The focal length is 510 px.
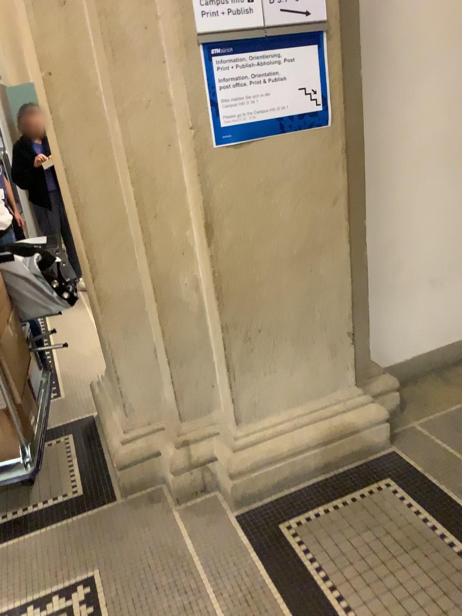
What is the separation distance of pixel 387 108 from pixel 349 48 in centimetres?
37

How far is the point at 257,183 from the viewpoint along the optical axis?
168 centimetres

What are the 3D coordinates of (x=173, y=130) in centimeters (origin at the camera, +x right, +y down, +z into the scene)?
(-19, -57, 164)

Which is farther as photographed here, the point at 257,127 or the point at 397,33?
the point at 397,33

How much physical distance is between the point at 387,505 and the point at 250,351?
2.45 feet

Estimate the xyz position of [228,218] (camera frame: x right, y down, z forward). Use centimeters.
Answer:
(-1, -29, 168)

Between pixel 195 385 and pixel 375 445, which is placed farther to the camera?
pixel 375 445

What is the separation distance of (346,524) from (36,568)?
1.10 meters

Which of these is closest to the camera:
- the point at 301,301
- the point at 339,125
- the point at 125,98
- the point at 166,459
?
the point at 125,98

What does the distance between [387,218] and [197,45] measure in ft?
3.90

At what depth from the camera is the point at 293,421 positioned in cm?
201

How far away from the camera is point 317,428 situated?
79.0 inches

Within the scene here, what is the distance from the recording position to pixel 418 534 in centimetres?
172

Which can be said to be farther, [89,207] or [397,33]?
[397,33]

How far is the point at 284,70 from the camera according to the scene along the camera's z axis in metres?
1.59

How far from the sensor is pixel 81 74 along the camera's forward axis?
1.65 meters

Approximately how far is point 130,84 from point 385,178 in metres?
1.17

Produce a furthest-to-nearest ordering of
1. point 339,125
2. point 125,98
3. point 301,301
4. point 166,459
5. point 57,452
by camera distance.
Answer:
point 57,452 > point 166,459 > point 301,301 > point 339,125 > point 125,98

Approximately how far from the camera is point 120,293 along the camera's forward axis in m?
1.91

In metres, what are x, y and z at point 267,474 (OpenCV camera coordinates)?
(0.13, 0.64, 1.96)

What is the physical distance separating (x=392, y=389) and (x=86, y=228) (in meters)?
1.50

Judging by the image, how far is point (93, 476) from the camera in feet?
7.30

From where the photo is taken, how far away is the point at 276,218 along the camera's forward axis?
174cm
